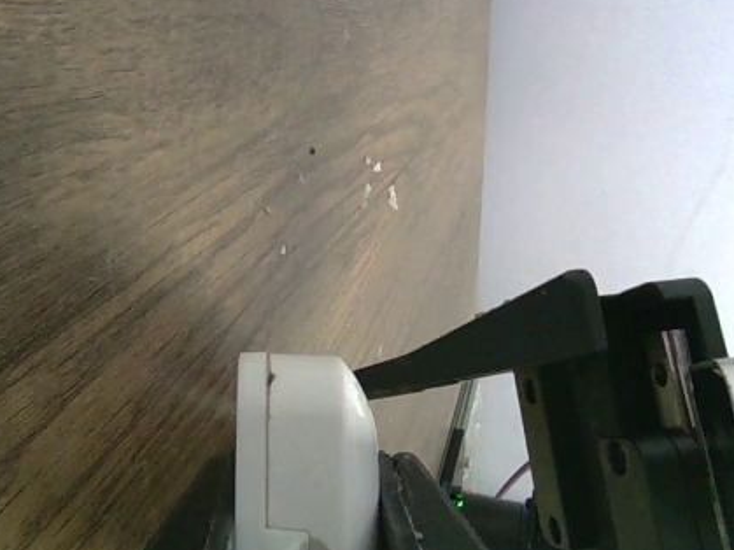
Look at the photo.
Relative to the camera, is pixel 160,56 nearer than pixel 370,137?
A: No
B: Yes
B
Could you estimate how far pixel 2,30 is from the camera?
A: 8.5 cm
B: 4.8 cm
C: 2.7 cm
A
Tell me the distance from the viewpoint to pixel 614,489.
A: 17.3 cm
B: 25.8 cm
A
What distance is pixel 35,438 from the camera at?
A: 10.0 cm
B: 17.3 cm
A
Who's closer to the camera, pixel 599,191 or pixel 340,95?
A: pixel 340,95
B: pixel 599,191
A
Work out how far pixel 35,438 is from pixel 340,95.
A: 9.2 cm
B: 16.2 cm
B
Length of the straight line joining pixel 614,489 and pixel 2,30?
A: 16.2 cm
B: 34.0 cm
A
